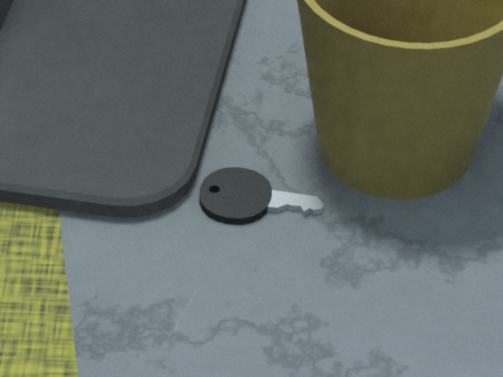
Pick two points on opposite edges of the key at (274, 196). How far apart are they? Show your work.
True size ≈ 4.3 cm
Opposite edges: (199, 196), (316, 196)
Size in the image = 316 − 199 = 117 px
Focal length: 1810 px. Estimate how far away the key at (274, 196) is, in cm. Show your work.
Depth = focal length × true size / size in the image = 1810 × 4.3 / 117 = 66.5 cm
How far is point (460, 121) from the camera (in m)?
0.637
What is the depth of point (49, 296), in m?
0.628
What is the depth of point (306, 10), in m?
0.618
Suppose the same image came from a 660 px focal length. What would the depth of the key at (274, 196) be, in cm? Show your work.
Depth = focal length × true size / size in the image = 660 × 4.3 / 117 = 24.3 cm
